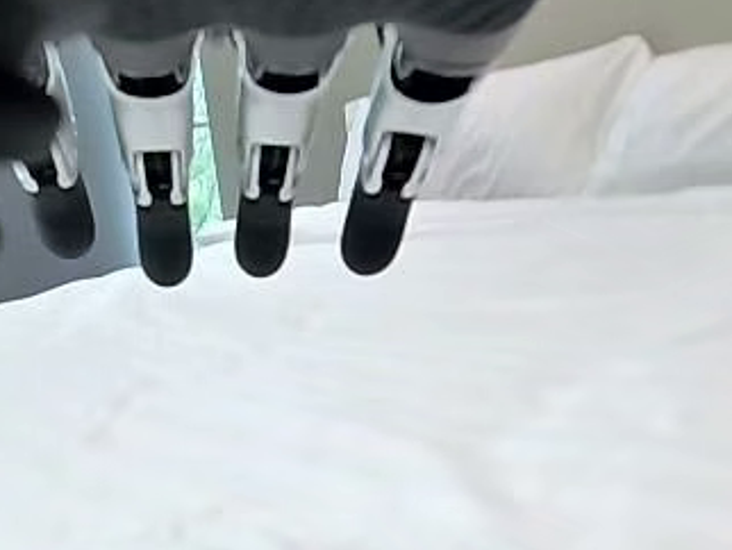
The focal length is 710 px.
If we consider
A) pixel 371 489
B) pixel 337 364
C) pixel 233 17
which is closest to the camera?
pixel 233 17

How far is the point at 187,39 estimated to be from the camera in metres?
0.121

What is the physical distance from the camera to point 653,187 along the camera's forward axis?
1.188m

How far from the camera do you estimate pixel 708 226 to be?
78.3cm

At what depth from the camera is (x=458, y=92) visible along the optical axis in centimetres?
16.7

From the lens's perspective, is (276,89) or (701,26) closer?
(276,89)

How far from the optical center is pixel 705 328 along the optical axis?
0.571 metres

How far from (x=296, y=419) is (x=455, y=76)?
0.352 m

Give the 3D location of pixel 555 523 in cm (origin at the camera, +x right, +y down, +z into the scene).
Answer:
(8.7, 11.7, 35.5)

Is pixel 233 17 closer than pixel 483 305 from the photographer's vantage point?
Yes

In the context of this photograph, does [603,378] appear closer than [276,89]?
No

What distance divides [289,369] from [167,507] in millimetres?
194

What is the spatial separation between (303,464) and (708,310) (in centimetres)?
34.2

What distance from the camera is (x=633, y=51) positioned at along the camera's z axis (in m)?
1.223

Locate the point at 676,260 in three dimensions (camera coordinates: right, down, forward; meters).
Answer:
(0.256, -0.008, 0.706)

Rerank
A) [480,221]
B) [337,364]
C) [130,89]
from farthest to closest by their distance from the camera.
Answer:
1. [480,221]
2. [337,364]
3. [130,89]

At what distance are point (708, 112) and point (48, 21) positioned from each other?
47.17 inches

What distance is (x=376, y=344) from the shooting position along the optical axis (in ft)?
1.962

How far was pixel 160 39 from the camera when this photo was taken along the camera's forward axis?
4.36 inches

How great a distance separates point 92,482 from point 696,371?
1.262 feet

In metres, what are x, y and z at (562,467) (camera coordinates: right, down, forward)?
(0.101, 0.102, 0.406)

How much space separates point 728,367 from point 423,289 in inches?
10.44

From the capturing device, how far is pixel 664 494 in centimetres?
37.6
